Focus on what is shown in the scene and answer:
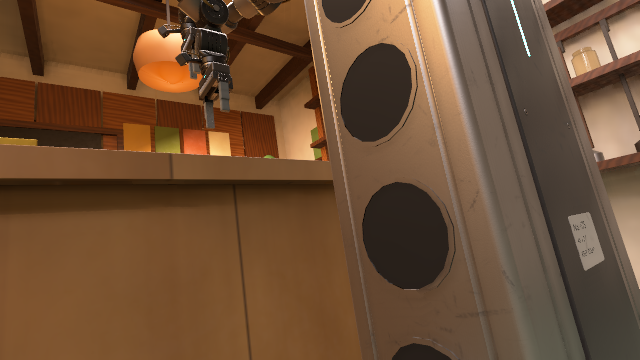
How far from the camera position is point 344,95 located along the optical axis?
8.96 inches

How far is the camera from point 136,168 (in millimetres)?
639

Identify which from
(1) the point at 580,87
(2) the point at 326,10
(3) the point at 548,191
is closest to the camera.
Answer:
(3) the point at 548,191

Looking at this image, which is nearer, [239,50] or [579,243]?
[579,243]

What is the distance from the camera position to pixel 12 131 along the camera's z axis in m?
3.122

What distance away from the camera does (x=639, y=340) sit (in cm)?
21.3

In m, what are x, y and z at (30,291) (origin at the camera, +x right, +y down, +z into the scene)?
(-0.485, 0.187, 0.534)

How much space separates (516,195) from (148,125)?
435.2 centimetres

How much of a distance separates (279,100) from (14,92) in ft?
10.476

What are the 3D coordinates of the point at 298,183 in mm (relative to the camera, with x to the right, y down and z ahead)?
(-61, 10, 910)

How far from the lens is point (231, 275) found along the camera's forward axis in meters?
0.736

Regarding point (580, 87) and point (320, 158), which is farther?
point (320, 158)

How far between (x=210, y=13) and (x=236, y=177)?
0.433 metres

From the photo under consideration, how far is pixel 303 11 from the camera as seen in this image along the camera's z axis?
11.057ft

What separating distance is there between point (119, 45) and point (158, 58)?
70.54 inches

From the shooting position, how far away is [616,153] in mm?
1974

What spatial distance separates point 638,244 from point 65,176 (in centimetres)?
272.5

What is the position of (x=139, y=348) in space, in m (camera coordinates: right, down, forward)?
(-0.340, 0.318, 0.601)

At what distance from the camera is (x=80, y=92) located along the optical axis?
11.756 feet

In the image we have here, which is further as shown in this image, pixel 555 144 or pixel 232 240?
pixel 232 240

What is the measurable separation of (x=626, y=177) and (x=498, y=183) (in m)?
2.520

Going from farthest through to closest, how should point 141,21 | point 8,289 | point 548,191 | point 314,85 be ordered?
point 314,85 → point 141,21 → point 8,289 → point 548,191

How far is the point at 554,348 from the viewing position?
14.4 cm
